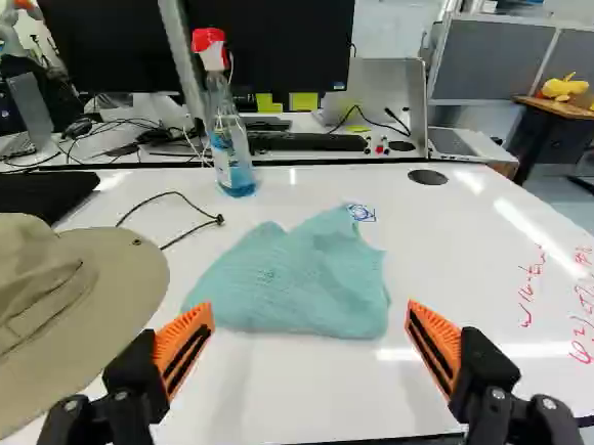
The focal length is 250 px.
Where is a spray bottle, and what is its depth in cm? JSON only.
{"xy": [227, 135], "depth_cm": 42.8}
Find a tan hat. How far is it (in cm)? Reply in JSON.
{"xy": [61, 301], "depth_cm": 23.8}
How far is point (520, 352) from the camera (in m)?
0.247
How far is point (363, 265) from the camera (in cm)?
32.5
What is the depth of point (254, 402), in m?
0.208
